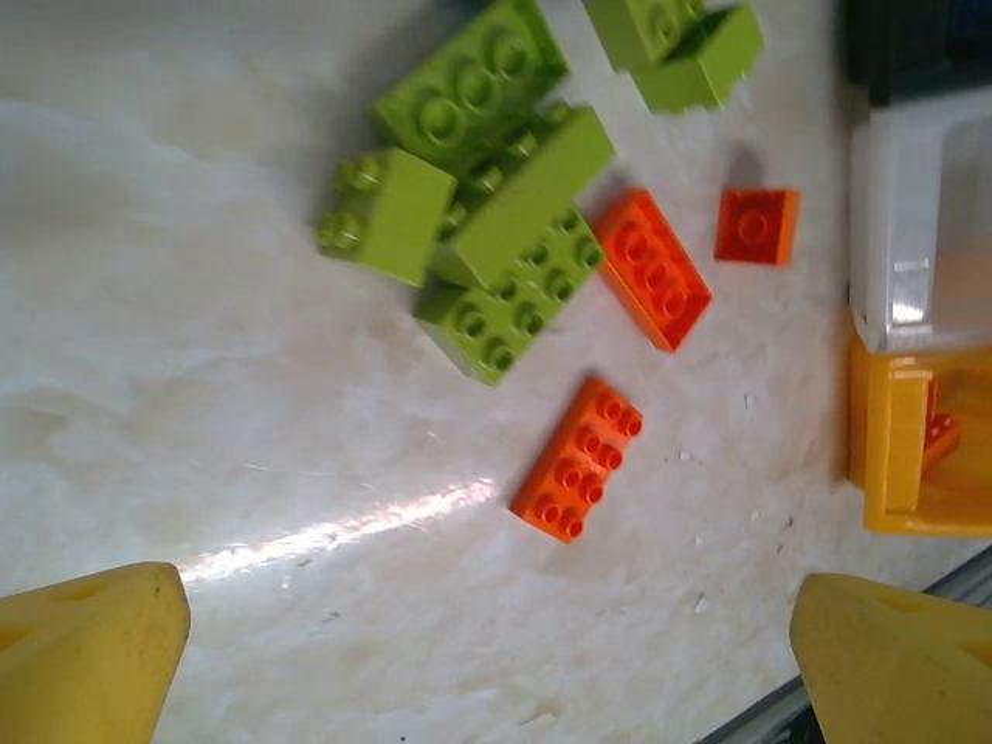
Tool frame: the lime green brick near (x=701, y=73)'s up/down offset from the tool axis? Use inches. Roughly is fine.
up by 3
What's the horizontal offset of the lime green brick near (x=701, y=73) from the tool tip in this view? Use inches. Roughly is fine.
right by 3
Depth estimate for the lime green brick near (x=701, y=73), please. Use inches. Roughly is fine. Digits only.
8
